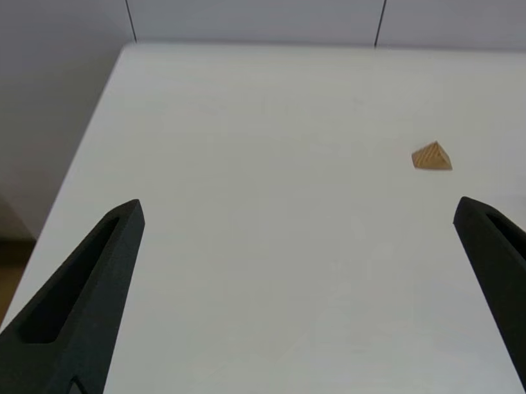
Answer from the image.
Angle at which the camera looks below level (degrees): 49°
